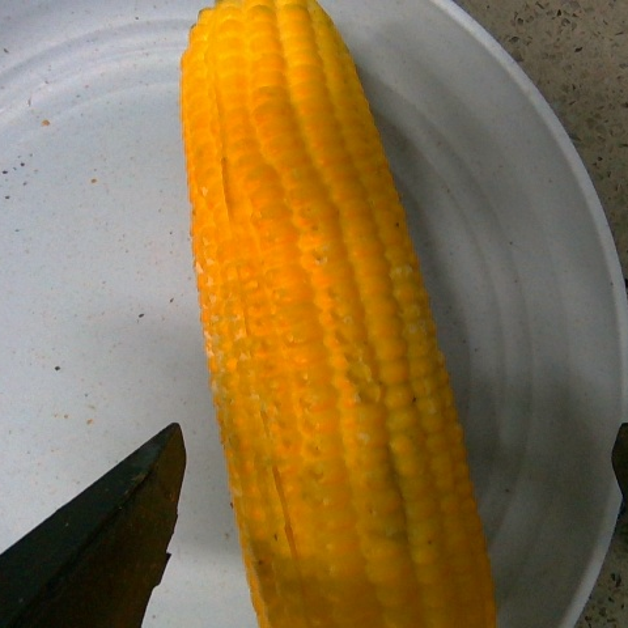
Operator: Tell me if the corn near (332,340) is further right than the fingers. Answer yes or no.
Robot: no
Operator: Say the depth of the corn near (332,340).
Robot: 0.093 meters
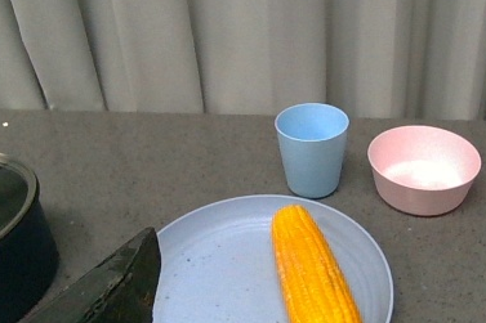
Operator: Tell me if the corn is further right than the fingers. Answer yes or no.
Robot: no
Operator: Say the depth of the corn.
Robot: 0.391 meters
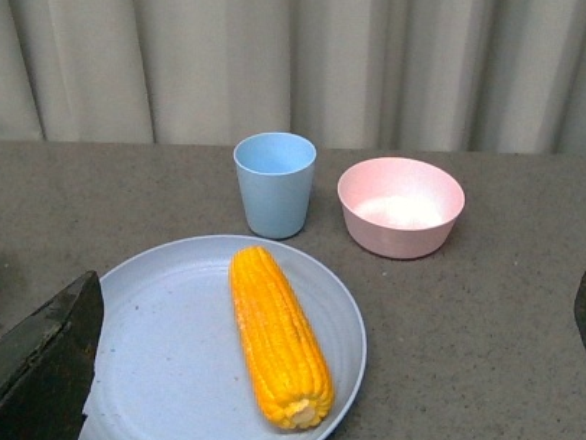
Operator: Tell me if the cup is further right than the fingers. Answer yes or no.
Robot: no
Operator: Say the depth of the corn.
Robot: 0.389 meters
